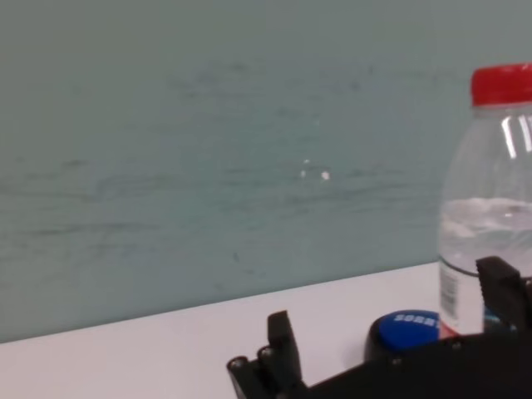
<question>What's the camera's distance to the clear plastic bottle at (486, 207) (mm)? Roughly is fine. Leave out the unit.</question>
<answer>253</answer>
